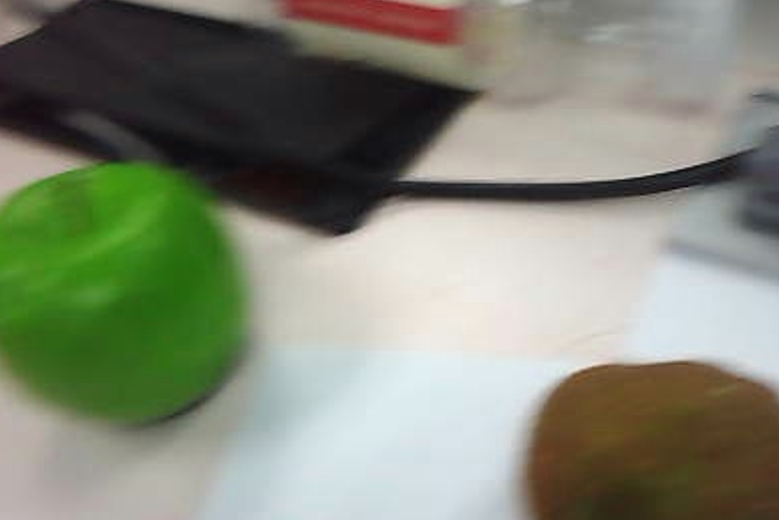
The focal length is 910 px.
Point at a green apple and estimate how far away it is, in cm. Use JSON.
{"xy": [107, 283], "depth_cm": 24.7}
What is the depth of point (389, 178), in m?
0.354
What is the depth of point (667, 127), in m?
0.354
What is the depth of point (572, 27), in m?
0.346
